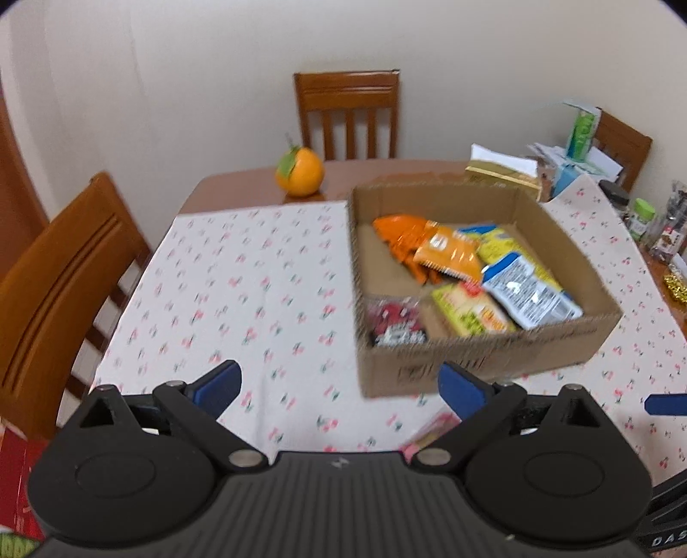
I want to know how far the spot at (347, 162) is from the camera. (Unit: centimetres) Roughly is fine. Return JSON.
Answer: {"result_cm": 62}
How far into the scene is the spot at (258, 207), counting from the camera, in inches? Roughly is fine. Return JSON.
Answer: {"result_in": 20}
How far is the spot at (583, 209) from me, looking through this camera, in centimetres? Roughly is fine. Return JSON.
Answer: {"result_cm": 44}
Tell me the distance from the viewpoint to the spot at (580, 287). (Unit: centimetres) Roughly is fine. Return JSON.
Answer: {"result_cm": 28}
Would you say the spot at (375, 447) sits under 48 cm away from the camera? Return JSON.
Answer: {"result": true}
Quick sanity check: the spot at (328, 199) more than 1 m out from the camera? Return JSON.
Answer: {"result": false}
